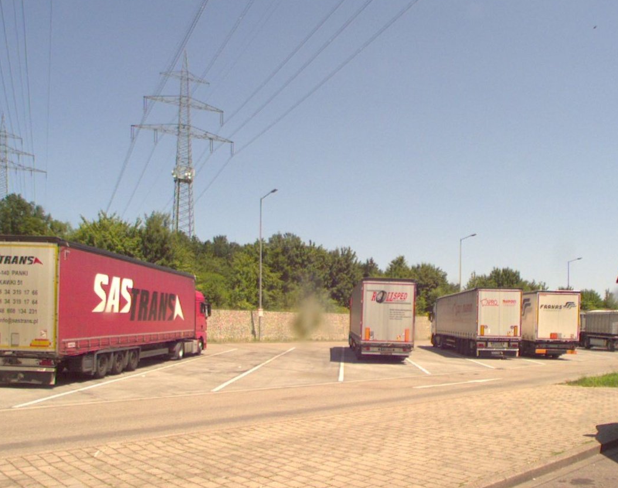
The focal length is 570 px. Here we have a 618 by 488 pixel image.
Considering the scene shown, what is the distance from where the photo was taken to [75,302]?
1584cm

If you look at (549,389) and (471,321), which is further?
(471,321)

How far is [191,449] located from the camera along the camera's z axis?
6.70 m

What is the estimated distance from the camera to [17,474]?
552 centimetres

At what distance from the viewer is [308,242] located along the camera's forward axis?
206 feet

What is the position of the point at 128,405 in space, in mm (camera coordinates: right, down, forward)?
(-3936, 3517, 12280)

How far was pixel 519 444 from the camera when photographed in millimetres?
6951

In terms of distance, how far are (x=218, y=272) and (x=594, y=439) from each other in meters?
47.8

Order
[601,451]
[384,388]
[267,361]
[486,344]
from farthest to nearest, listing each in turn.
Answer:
[486,344]
[267,361]
[384,388]
[601,451]

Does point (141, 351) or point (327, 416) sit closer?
point (327, 416)

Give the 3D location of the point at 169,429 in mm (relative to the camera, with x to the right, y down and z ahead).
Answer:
(-2173, 2880, 8684)

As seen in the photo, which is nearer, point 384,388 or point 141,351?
point 384,388

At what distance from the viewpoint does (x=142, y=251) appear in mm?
46173

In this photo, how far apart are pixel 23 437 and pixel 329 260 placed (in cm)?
5247

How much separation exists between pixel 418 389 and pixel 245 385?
532cm

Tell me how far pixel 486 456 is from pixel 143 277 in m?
17.5

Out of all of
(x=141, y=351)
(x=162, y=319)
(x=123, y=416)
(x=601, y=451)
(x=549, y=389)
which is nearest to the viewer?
(x=601, y=451)

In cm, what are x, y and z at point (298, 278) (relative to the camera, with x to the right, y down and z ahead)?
(-91, 354, 5686)

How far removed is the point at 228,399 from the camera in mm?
13158

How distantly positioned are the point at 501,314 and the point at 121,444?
90.9 ft

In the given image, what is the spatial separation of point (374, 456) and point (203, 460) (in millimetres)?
1931

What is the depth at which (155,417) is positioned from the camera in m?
10.3

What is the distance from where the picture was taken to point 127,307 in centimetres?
1991
